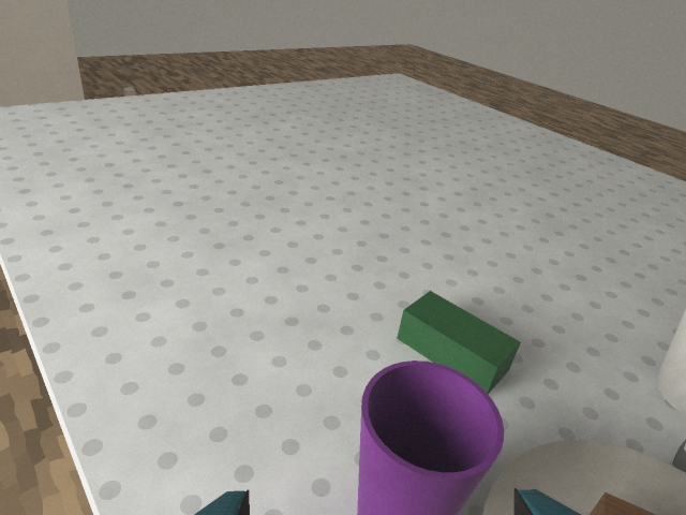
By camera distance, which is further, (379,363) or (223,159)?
(223,159)

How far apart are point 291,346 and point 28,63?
1.952m

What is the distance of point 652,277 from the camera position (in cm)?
55.5

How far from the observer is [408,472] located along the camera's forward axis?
0.692 ft

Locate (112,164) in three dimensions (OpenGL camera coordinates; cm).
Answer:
(-30.2, 12.1, -64.3)

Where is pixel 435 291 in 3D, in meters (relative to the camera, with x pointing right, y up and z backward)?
(0.092, -0.034, -0.488)

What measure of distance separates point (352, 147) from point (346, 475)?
57.1cm

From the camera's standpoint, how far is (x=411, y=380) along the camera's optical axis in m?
0.266

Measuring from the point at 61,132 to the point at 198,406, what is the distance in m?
0.558

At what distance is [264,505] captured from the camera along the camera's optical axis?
290 millimetres

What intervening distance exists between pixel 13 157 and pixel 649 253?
807 millimetres

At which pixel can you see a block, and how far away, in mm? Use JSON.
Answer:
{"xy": [458, 340], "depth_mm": 382}

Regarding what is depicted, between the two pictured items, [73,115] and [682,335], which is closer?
[682,335]

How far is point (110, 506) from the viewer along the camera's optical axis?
0.280 meters

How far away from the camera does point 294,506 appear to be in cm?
29.1

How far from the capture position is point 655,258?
593 mm

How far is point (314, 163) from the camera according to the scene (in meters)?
0.718

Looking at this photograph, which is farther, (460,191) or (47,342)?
(460,191)

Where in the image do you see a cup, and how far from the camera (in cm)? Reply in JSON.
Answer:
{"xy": [424, 436], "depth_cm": 28.4}
